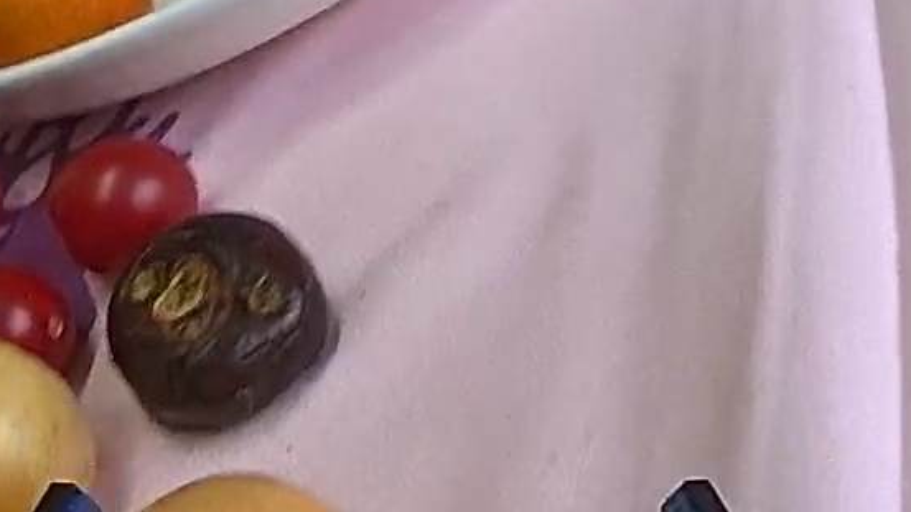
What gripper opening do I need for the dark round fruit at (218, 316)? around 37 mm
